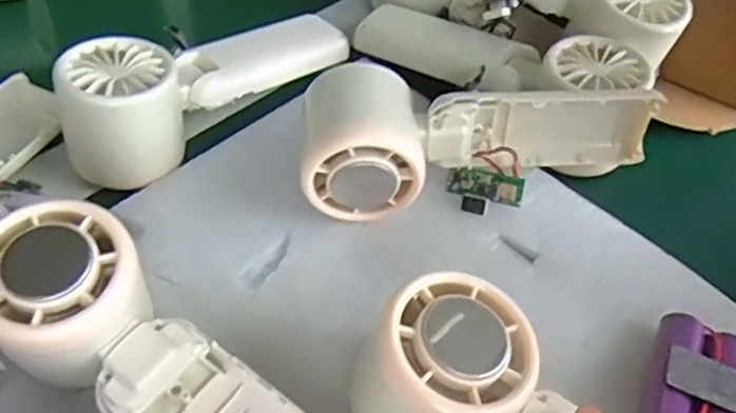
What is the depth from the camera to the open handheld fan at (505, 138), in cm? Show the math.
Edge pixels: (303, 142), (642, 154)
Real size across the view ≈ 16.4 cm
Size in the image = √((642 - 303)² + (154 - 142)²) = 339 px
Focal length ≈ 660 px
Depth = focal length · real size / size in the image = 660 · 16.4 / 339 = 31.9 cm
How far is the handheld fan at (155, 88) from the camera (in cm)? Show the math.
Edge pixels: (53, 87), (348, 54)
Real size across the view ≈ 15.6 cm
Size in the image = √((348 - 53)² + (87 - 54)²) = 297 px
Depth = focal length · real size / size in the image = 660 · 15.6 / 297 = 34.7 cm
